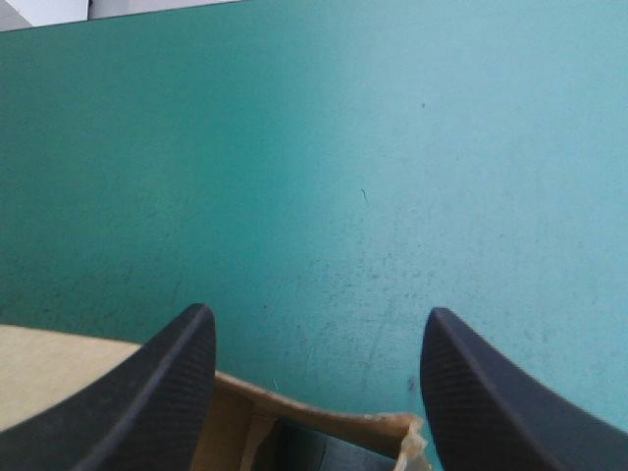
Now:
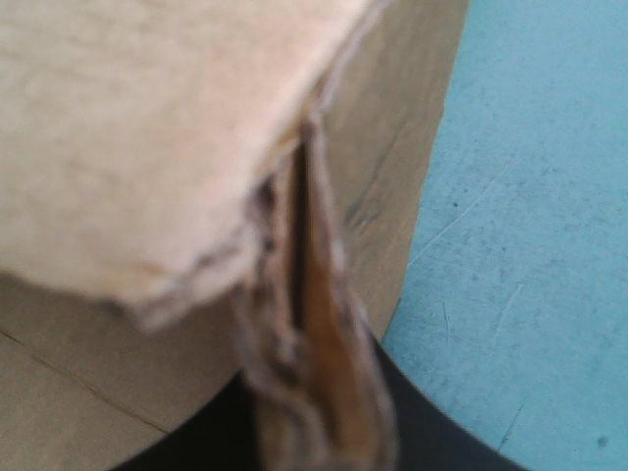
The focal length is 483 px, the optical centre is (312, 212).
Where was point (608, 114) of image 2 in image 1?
[334, 224]
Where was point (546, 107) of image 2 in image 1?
[298, 232]
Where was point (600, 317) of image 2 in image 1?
[356, 359]
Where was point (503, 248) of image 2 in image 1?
[296, 336]
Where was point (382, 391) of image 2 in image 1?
on the gripper
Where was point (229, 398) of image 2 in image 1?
on the gripper
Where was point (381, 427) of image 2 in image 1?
on the gripper
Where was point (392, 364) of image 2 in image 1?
on the gripper
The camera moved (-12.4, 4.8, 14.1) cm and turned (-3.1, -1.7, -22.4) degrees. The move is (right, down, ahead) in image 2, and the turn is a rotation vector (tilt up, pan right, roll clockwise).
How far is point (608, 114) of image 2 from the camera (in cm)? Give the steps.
Match in image 1: (334, 224)
Lens distortion: small
With the camera's turn undone = (334, 224) rotated by (3.1, 1.7, 22.4) degrees = (347, 209)
Parallax in x = 347 - 608 = -261 px
Pixels from centre = 347 - 312 = 35 px
Depth = (focal length * move right - pixels from centre * move ahead) / parallax = (483 * (-12.4) - 35 * 14.1) / (-261) = (-5989.2 - 493.5) / (-261) = -6482.7 / (-261) = 24.8 cm
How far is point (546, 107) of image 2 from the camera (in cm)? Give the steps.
Match in image 1: (298, 232)
Lens distortion: small
With the camera's turn undone = (298, 232) rotated by (3.1, 1.7, 22.4) degrees = (310, 202)
Parallax in x = 310 - 546 = -236 px
Pixels from centre = 310 - 312 = -2 px
Depth = (focal length * move right - pixels from centre * move ahead) / parallax = (483 * (-12.4) - (-2) * 14.1) / (-236) = (-5989.2 - (-28.2)) / (-236) = -5961 / (-236) = 25.3 cm
